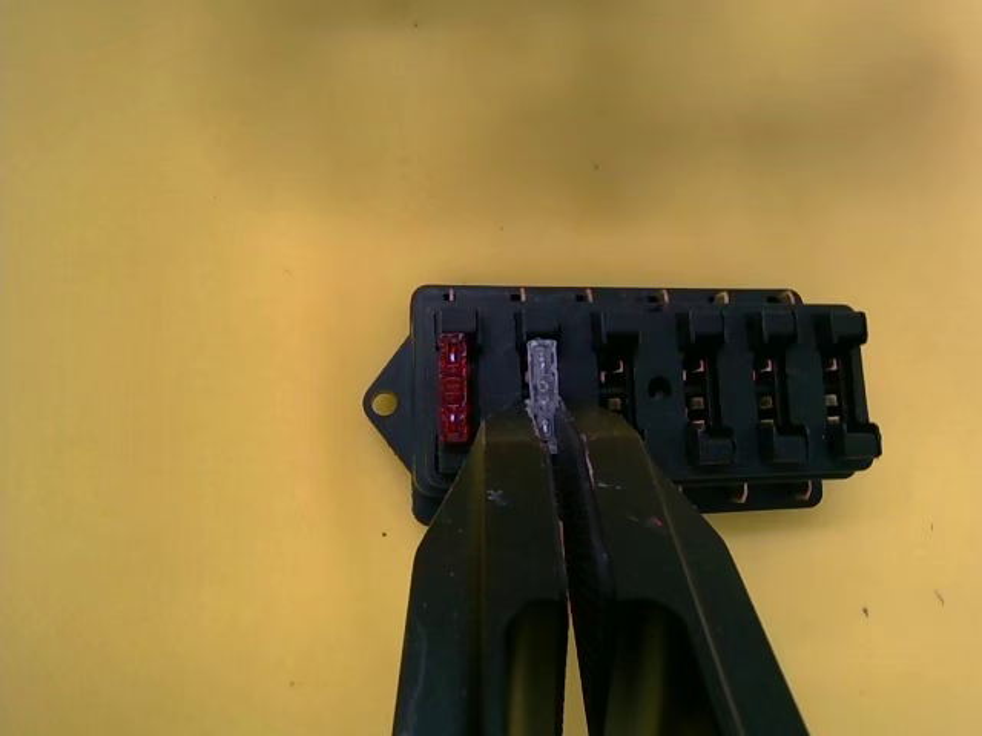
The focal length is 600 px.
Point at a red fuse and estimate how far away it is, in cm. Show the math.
Position in the image: (454, 407)
Edges: (454, 333), (454, 442)
Size in pixels = 442 - 333 = 109 px
Physical size: about 1.9 cm
Distance from the camera = focal length * physical size / size in pixels = 600 * 1.9 / 109 = 10.5 cm
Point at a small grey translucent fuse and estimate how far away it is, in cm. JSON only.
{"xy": [543, 361], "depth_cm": 10.7}
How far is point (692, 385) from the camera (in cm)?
11.7
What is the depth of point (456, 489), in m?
0.07
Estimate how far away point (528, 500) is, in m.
0.07
